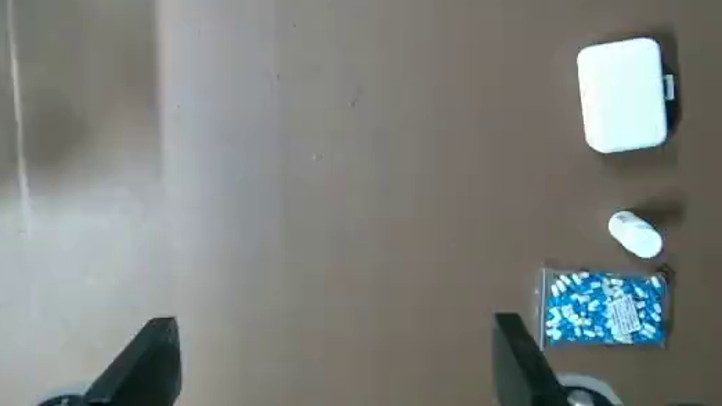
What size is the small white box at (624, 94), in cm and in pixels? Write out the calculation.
Actual size: about 10.6 cm
Opposite edges: (617, 42), (632, 149)
Size in pixels = sqrt((632 - 617)^2 + (149 - 42)^2) = 108 px
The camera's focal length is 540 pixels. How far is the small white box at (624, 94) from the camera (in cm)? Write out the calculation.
Distance from the camera = focal length * actual size / size in pixels = 540 * 10.6 / 108 = 53.0 cm
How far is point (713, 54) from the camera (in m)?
0.543
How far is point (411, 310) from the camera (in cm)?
59.7
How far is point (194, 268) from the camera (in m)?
0.603
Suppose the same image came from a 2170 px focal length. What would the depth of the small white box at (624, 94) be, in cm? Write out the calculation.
Distance from the camera = focal length * actual size / size in pixels = 2170 * 10.6 / 108 = 213.0 cm
